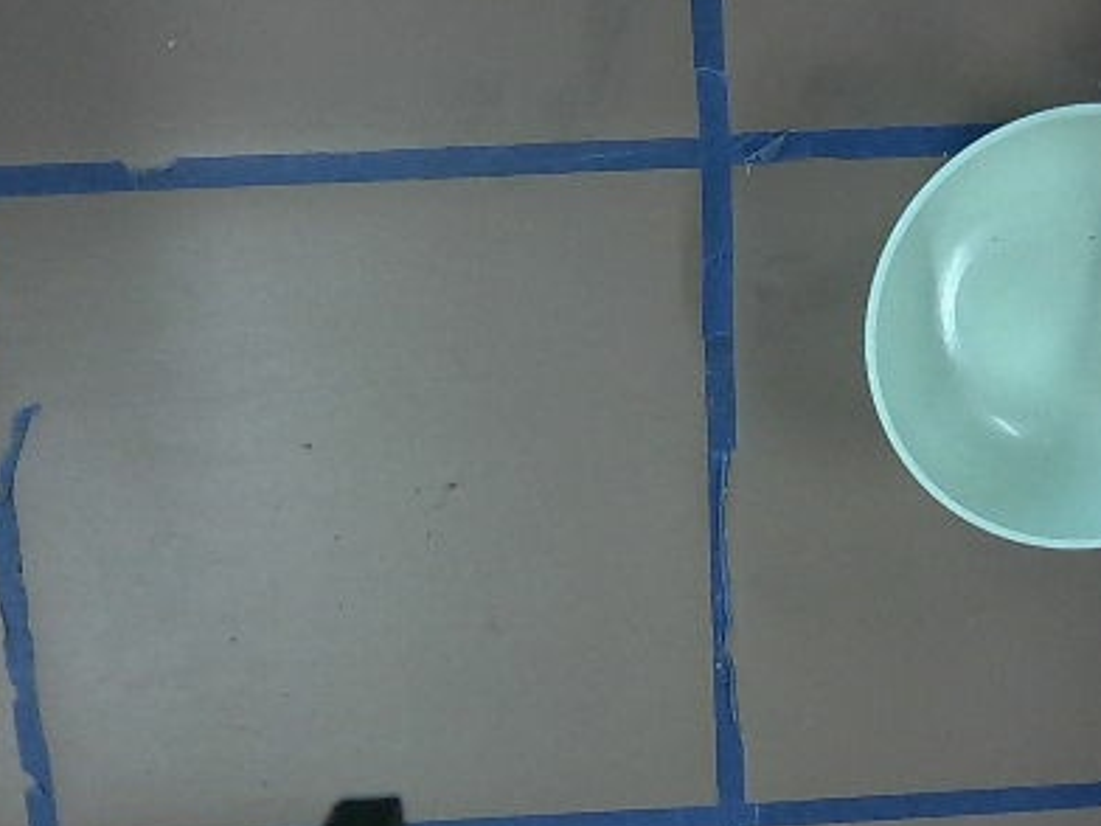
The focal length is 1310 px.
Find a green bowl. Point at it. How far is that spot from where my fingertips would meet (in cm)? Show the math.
Where the fingertips would meet: at (795, 819), depth: about 16.0 cm
Green bowl: at (1091, 332), depth: about 44.7 cm
Ahead = object depth - fingertip depth = 44.7 - 16.0 = 28.7 cm
Right of the fingertips: about 12.2 cm
Down from the fingertips: about -6.3 cm
Distance = sqrt(ahead^2 + right^2 + down^2) = sqrt(28.7^2 + 12.2^2 + (-6.3)^2) = 31.8 cm
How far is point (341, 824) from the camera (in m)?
0.14
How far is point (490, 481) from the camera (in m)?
0.45
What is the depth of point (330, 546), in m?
0.45
